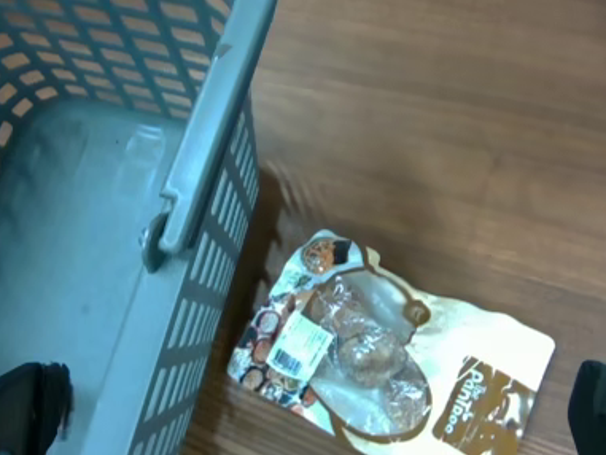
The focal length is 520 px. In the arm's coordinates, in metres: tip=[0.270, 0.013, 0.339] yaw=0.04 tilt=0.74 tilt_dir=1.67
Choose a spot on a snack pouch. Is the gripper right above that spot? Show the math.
Snack pouch: at (385, 374)
Spot straight below the gripper: (334, 367)
Gap right in the picture ≈ 0.041 m
Gap up in the picture ≈ -0.006 m
Picture right, in the arm's axes = (cos(yaw), sin(yaw)) = (cos(0.04), sin(0.04)) = (0.999, 0.040)
Picture up, in the arm's axes = (-sin(yaw), cos(yaw)) = (-0.040, 0.999)
Move = gap right * picture right + gap up * picture up = 0.041 * (0.999, 0.040) + (-0.006) * (-0.040, 0.999) = (0.041, -0.004) m
Goal = tip + move = (0.270, 0.013) + (0.041, -0.004) = (0.311, 0.009) m
Distance to move = sqrt(0.041^2 + (-0.004)^2) = 0.041 m
Lined up (within 0.02 m)? 0.041 >= 0.02, so no
